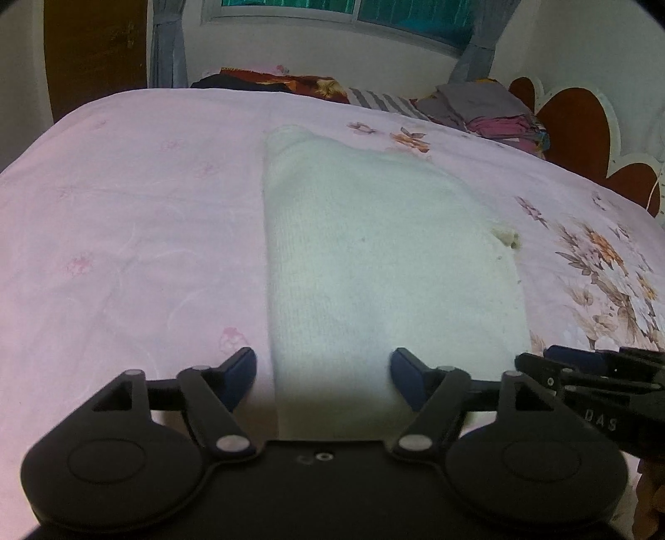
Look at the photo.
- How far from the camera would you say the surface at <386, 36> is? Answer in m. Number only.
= 1.400
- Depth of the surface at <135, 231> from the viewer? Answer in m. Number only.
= 0.191
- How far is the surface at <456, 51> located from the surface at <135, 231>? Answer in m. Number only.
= 2.167
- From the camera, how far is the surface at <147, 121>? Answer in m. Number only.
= 0.314
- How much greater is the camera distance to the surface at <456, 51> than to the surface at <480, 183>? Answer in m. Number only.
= 1.102
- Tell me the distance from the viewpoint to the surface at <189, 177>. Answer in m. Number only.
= 0.246
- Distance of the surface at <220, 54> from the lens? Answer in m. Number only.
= 1.366
